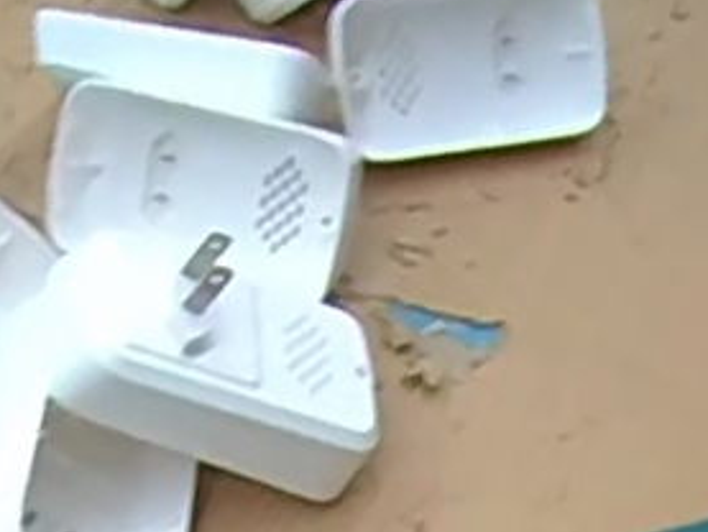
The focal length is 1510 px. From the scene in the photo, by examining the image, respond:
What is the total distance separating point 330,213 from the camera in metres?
0.473

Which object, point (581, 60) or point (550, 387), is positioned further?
point (581, 60)

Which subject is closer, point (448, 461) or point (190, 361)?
point (190, 361)

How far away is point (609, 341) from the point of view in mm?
491

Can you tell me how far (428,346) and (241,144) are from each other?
0.088m

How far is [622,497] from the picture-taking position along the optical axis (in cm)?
43.4

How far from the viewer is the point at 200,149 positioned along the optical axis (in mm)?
492

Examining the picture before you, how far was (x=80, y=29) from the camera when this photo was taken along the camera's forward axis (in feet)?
1.616

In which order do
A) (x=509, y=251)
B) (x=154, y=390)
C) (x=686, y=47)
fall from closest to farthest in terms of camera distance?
(x=154, y=390), (x=509, y=251), (x=686, y=47)

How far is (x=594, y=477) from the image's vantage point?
44.3 cm

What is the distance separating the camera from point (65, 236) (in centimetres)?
49.9

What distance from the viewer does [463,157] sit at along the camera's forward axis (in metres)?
0.520

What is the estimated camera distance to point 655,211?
1.672ft

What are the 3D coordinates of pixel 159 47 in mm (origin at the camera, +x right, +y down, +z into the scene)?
(-62, -70, 489)

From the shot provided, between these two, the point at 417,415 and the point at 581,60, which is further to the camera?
the point at 581,60

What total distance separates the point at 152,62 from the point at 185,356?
0.131 metres

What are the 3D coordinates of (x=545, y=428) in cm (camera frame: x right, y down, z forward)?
(5.8, 4.9, 45.4)

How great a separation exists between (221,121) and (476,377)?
11.5 centimetres

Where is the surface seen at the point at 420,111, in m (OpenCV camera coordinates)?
(0.024, -0.055, 0.540)

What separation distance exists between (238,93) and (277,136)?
19 mm

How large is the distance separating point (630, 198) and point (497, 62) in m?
0.069

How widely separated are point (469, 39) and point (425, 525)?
0.186 metres

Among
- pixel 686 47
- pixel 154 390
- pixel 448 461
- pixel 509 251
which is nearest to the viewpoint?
pixel 154 390
